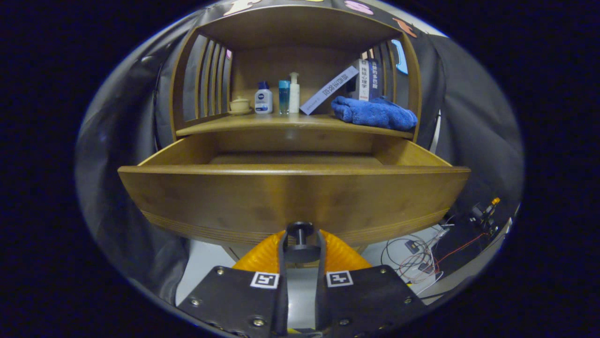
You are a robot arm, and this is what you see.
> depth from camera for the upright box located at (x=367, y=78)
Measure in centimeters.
About 35.7 cm
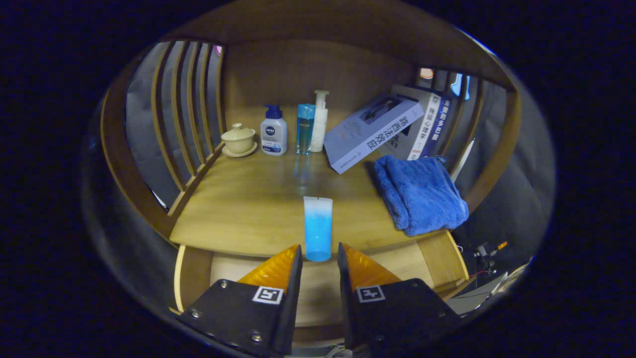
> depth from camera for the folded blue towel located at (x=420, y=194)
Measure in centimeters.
About 23.0 cm
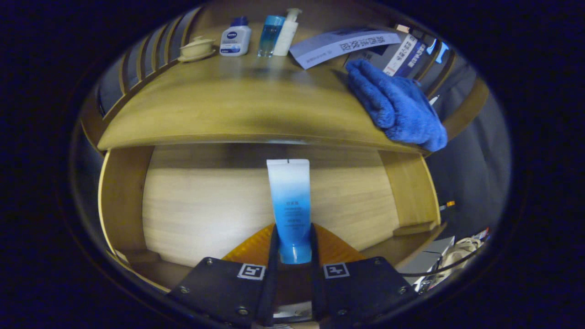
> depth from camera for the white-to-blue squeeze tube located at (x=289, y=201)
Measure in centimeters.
About 12.7 cm
